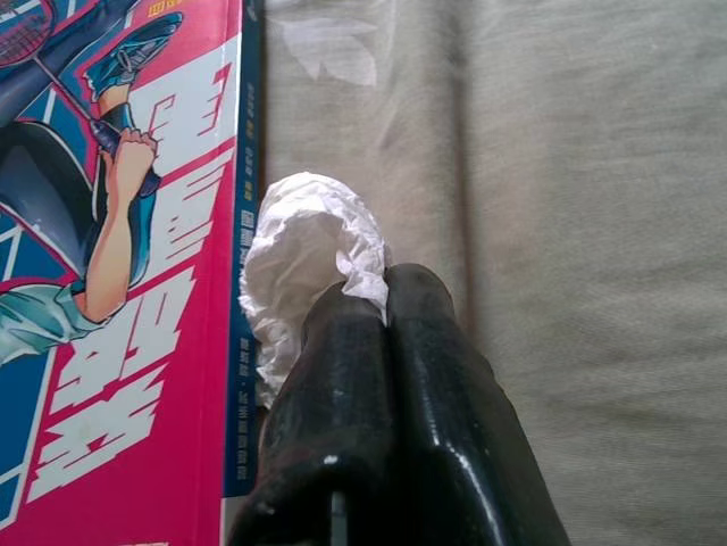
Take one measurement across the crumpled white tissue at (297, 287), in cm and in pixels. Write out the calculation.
Real size: about 3.4 cm
Edge pixels: (240, 300), (384, 269)
Size in the image = sqrt((384 - 240)^2 + (300 - 269)^2) = 147 px
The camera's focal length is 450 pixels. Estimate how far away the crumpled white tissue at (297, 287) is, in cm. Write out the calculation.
Depth = focal length * real size / size in the image = 450 * 3.4 / 147 = 10.4 cm
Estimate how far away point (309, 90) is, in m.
0.142
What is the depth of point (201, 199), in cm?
11.9
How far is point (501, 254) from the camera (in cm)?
11.6
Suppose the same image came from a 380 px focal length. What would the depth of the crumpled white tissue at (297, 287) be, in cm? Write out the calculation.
Depth = focal length * real size / size in the image = 380 * 3.4 / 147 = 8.8 cm
